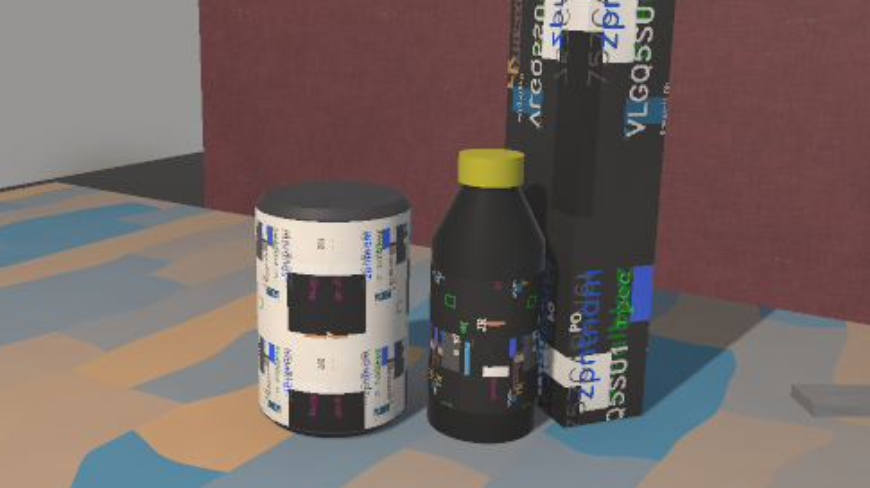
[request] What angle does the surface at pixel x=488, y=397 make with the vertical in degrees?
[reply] 0
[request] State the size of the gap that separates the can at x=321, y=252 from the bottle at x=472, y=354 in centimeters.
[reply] 1
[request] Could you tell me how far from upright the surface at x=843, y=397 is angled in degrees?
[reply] 88
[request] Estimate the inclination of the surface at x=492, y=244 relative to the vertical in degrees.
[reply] 26
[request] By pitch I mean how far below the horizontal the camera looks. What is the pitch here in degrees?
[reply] 15
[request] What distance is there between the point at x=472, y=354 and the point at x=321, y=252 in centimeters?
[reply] 8
